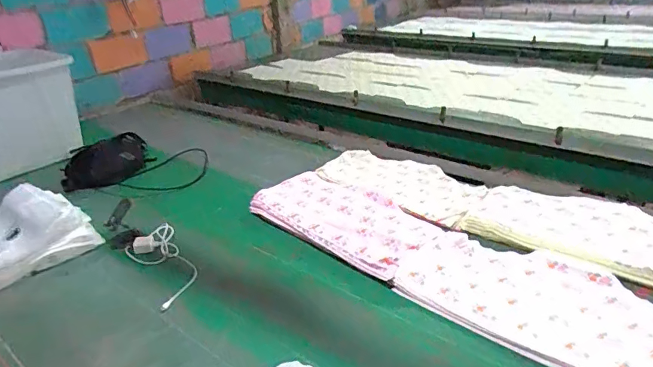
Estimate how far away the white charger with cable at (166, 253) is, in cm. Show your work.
Edge pixels: (135, 237), (175, 300)
Actual span ≈ 16.7 cm
Span in pixels = √((175 − 135)² + (300 − 237)²) = 75 px
Focal length ≈ 450 px
Distance = focal length × actual span / span in pixels = 450 × 16.7 / 75 = 100.2 cm
